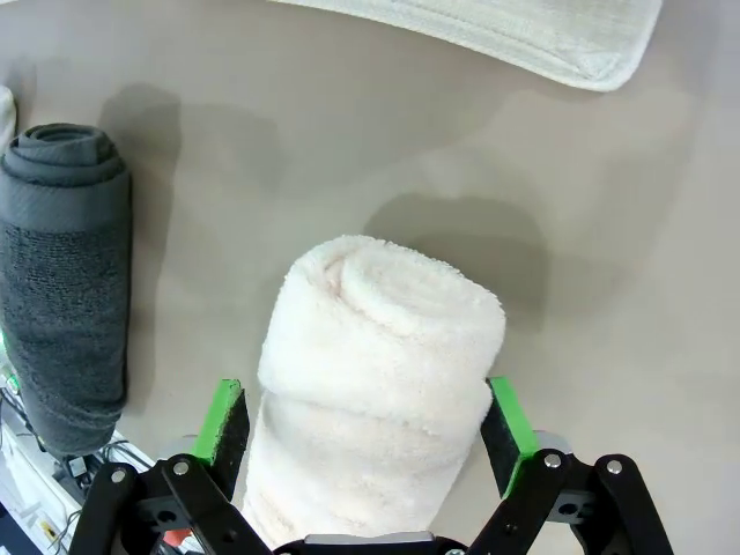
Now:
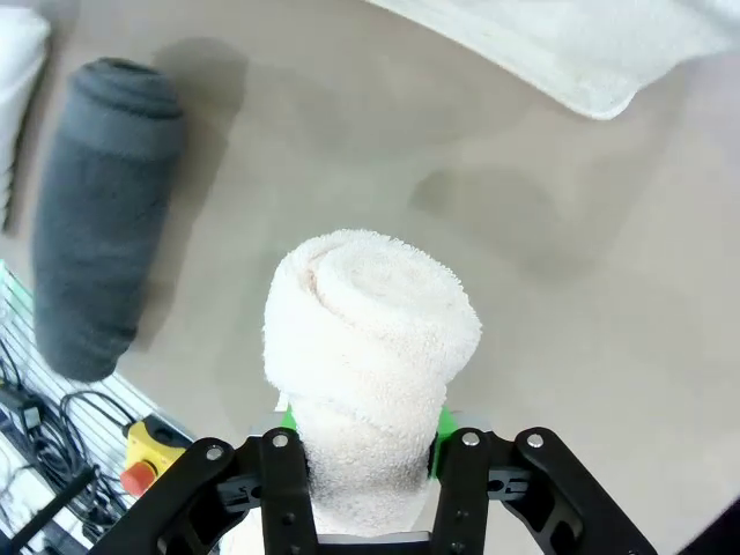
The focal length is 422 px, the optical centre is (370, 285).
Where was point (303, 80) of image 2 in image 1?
[235, 110]
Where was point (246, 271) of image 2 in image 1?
[214, 333]
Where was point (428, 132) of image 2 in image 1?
[383, 147]
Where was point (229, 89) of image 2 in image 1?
[165, 134]
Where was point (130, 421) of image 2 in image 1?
hidden
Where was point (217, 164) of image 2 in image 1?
[167, 219]
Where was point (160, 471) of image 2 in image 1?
hidden
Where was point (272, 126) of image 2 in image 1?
[211, 169]
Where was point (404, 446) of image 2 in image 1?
moved
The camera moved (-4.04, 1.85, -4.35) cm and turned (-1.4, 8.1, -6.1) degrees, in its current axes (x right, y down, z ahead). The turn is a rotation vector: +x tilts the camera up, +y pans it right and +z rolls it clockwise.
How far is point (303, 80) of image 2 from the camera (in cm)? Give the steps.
Match in image 1: (235, 110)
Lens distortion: too large to triangulate
Estimated depth ≈ 20.6 cm
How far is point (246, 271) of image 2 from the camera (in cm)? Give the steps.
Match in image 1: (214, 333)
Lens distortion: too large to triangulate
Estimated depth ≈ 24.2 cm
